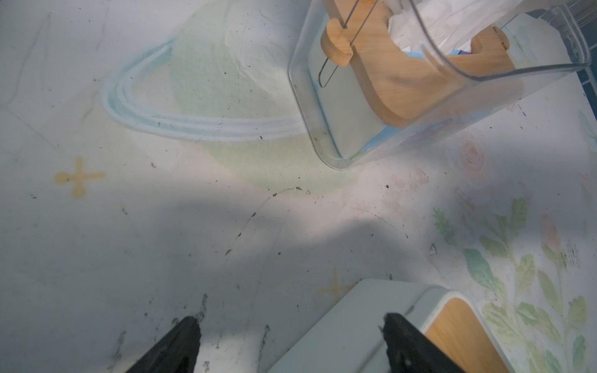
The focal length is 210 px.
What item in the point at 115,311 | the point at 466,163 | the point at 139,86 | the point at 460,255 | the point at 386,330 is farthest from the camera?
the point at 466,163

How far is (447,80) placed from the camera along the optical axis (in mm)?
92

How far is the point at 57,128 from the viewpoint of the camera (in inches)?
5.16

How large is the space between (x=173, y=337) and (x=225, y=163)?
110 mm

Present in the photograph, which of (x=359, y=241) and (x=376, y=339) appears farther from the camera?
(x=359, y=241)

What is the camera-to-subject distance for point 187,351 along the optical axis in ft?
0.272

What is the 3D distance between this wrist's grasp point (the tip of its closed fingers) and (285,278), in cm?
6.0

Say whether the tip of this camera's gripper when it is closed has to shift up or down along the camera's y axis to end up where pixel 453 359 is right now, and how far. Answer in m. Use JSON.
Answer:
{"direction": "down", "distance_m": 0.035}

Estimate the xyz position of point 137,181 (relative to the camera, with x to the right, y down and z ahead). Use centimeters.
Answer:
(-10.2, -1.1, 13.9)

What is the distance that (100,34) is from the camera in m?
0.151

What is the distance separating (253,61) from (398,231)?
0.647 ft

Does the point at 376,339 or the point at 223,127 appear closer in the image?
the point at 376,339

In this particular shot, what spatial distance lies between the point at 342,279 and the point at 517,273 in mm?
234

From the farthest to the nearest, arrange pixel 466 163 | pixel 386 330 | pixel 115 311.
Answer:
pixel 466 163
pixel 115 311
pixel 386 330

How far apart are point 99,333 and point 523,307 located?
15.26 inches

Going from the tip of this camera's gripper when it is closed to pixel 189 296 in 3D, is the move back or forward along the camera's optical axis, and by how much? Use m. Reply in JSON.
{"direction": "forward", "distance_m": 0.038}

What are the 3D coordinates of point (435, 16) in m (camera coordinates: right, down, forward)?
(0.080, -0.096, 0.117)

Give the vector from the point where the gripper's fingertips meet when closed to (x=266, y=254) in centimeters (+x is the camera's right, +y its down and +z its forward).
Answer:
(-1.9, -1.3, 5.9)

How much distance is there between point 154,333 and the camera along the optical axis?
0.407 ft

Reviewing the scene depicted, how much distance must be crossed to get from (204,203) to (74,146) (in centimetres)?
8.4

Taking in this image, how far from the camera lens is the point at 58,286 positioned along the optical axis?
0.379 ft

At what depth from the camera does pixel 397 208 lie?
0.664 feet

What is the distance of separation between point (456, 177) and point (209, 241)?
0.888 feet

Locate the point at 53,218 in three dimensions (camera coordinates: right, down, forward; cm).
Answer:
(-13.9, 1.0, 12.1)

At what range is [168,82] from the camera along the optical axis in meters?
0.159

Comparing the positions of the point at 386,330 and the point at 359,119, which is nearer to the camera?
the point at 386,330

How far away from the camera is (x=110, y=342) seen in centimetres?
11.7
